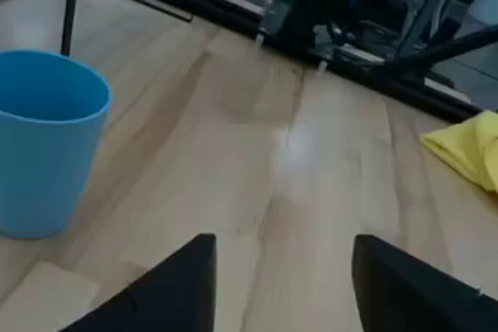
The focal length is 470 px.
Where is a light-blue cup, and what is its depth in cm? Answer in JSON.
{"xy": [36, 97], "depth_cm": 29.6}
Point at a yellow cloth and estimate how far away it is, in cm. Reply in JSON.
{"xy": [494, 153], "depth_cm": 59.4}
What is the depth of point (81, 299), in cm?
28.4
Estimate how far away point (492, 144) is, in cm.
59.9
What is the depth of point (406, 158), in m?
0.595
